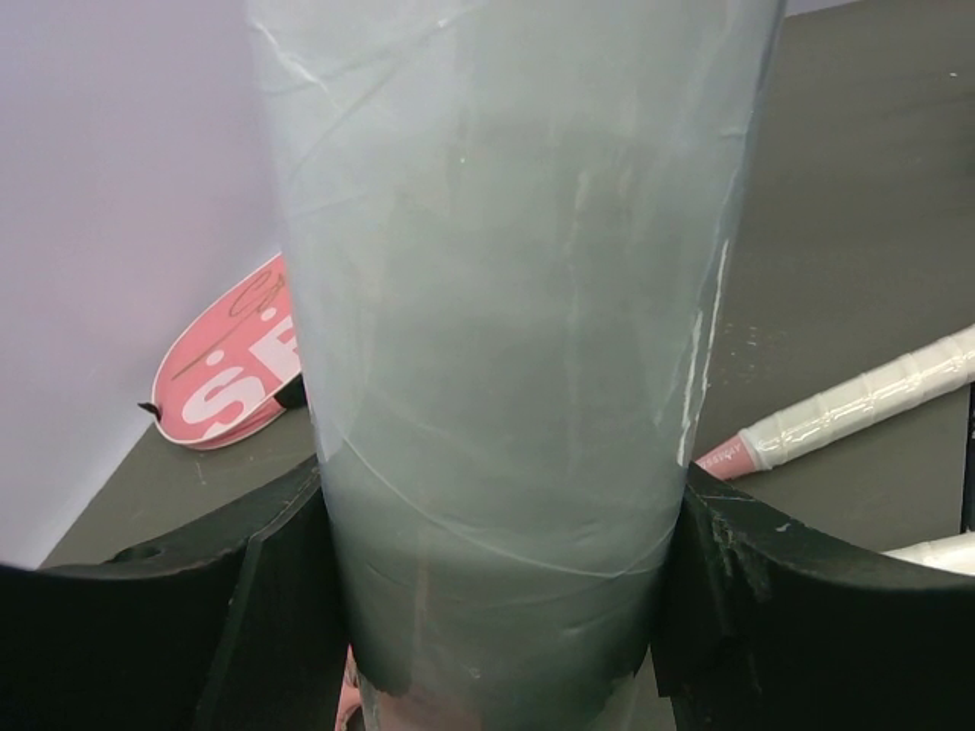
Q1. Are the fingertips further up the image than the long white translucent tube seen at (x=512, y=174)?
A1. No.

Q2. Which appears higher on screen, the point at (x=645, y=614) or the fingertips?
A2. The fingertips are higher in the image.

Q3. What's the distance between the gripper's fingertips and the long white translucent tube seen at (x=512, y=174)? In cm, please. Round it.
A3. The fingertips are 10 centimeters from the long white translucent tube seen at (x=512, y=174).

